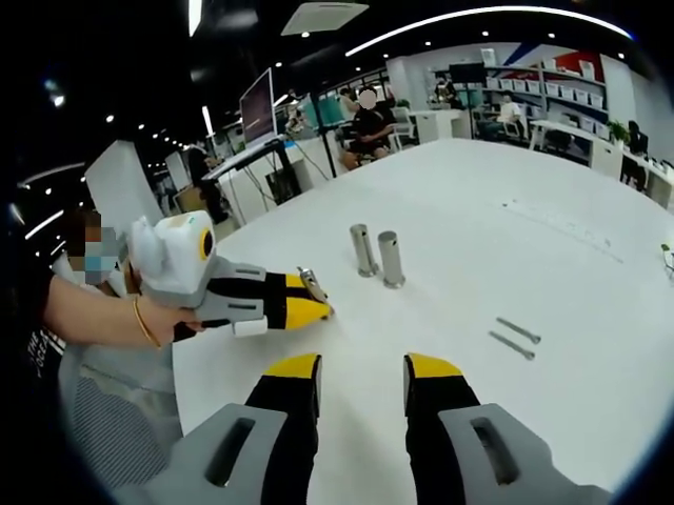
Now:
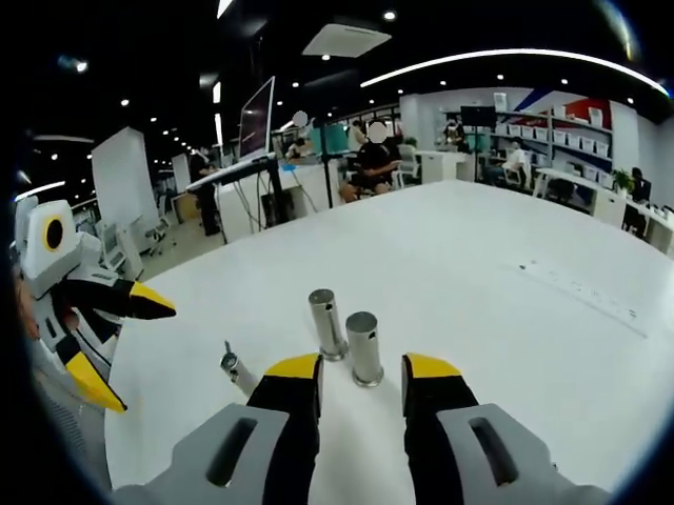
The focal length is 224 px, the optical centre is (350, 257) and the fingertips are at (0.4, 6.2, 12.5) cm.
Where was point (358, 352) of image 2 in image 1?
[386, 260]
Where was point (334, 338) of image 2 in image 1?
[368, 260]
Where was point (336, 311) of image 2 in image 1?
[369, 238]
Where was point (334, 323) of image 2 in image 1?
[368, 248]
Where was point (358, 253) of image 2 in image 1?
[371, 207]
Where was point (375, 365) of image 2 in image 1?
[398, 270]
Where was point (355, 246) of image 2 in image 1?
[368, 203]
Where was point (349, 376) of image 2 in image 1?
[381, 284]
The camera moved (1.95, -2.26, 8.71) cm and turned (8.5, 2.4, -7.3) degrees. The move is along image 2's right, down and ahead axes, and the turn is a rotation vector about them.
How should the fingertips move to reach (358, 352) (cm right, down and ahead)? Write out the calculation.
Same point in image 1: (386, 260)
Lens distortion: too large to triangulate
Estimated depth ≈ 13.5 cm
Right of the camera ≈ 0.5 cm
Down from the camera ≈ 6.2 cm
Offset = (right, down, depth) - fingertips = (0.5, 6.2, 13.5) - (0.4, 6.2, 12.5) = (0.1, 0.0, 1.0) cm
Would closing now pinch that exact spot? maybe
